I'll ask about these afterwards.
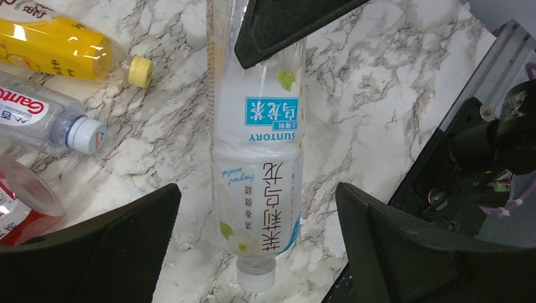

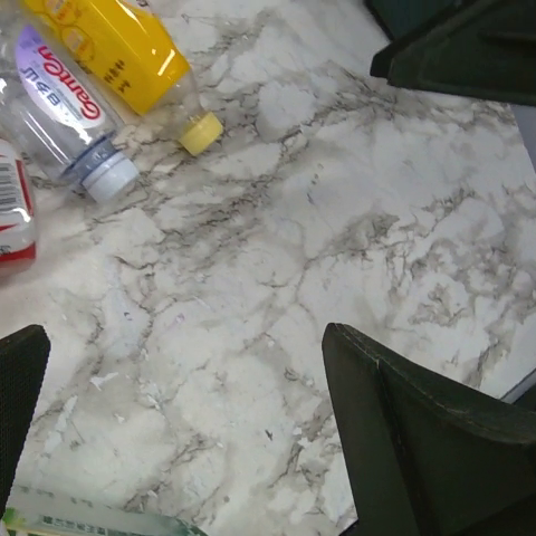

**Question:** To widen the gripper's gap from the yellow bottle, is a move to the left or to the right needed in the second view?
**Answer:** right

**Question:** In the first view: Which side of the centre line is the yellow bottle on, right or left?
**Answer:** left

